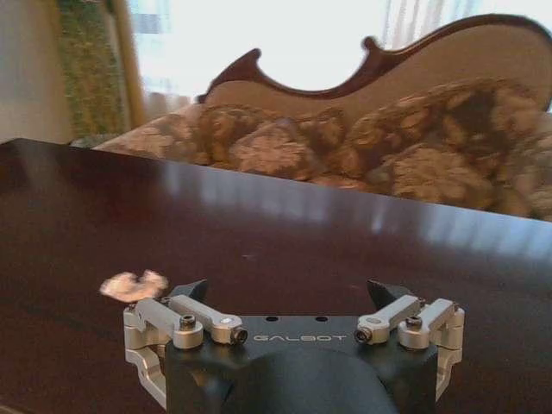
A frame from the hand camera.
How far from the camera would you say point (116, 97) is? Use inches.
approx. 76.7in
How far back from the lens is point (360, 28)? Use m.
approx. 2.023m
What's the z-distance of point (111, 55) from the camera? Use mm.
approx. 1864mm
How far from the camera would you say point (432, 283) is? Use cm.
approx. 37.5cm
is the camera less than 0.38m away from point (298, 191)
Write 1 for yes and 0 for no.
0
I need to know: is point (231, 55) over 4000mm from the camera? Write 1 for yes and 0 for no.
0
